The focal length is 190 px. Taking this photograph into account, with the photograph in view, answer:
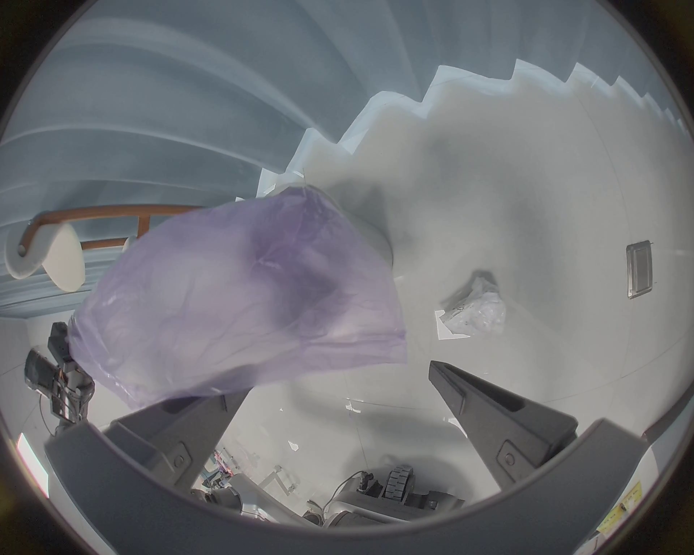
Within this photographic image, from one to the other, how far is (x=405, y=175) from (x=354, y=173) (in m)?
0.131

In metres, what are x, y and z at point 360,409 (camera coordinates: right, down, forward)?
(0.044, 0.410, 0.512)

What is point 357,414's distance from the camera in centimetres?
51.9

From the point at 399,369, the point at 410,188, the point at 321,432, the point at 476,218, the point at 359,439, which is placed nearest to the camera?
the point at 476,218

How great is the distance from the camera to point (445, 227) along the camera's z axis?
35.2cm

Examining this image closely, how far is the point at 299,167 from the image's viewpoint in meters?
0.521

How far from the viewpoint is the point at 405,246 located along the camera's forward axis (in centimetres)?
39.9

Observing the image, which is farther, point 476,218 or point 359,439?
point 359,439

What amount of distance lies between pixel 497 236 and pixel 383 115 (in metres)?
0.395

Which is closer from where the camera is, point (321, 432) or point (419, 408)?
point (419, 408)

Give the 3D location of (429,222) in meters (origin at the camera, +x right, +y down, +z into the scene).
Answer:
(0.176, -0.121, 0.367)

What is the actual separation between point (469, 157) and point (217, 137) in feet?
1.789

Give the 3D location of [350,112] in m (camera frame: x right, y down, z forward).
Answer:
(0.011, -0.399, 0.354)

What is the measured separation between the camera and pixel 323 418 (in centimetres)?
60.0

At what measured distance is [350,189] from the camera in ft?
1.466

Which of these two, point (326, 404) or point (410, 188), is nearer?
point (410, 188)

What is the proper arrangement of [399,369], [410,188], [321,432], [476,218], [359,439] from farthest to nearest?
[321,432], [359,439], [399,369], [410,188], [476,218]

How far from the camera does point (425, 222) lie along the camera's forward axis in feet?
1.217

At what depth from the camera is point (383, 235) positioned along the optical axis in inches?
16.58

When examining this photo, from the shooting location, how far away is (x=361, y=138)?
1.355 feet

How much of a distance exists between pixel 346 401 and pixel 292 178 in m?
0.739

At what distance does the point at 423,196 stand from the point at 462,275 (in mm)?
185

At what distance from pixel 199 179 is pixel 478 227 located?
71.4cm
